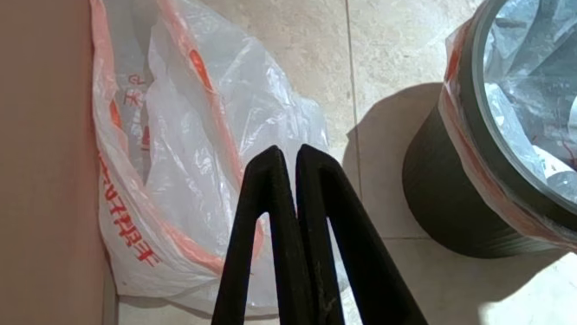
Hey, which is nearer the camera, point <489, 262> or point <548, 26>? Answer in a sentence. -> The nearer one is point <548, 26>.
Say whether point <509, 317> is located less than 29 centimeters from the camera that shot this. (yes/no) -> no
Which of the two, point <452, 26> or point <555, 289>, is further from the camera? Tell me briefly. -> Farther: point <452, 26>
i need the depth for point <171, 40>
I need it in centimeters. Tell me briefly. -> Estimated at 56.5 centimeters.
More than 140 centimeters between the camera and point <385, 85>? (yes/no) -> no
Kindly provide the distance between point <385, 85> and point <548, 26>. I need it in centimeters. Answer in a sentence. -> The distance is about 27.4 centimeters.
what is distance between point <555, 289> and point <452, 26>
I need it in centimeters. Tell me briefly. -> Somewhere around 39.2 centimeters.
